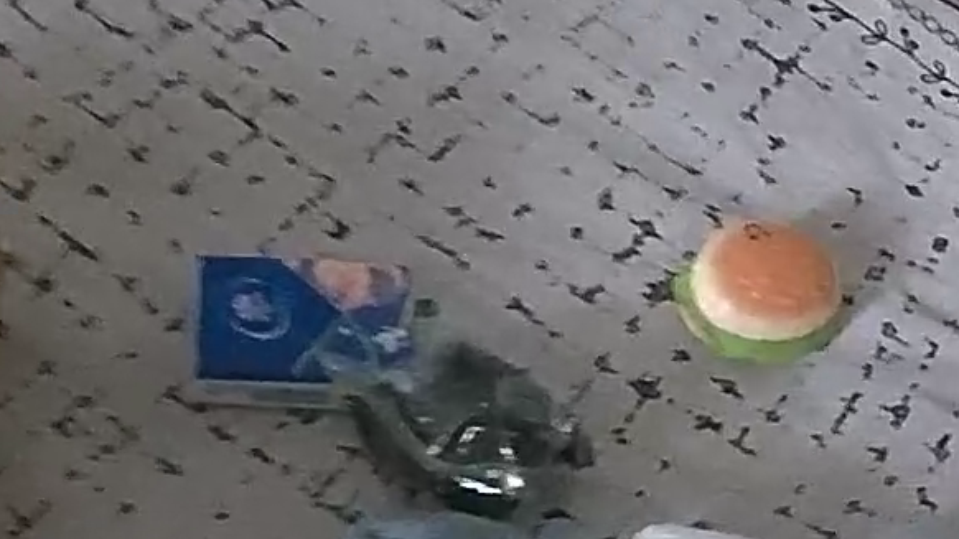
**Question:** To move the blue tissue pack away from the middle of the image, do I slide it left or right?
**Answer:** Left

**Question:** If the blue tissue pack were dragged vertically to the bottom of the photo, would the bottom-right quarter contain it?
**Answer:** No

